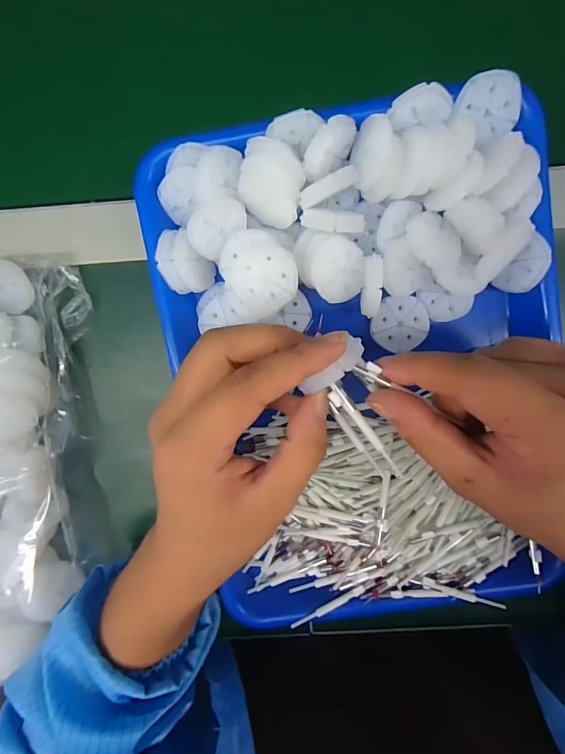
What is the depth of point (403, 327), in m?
0.259
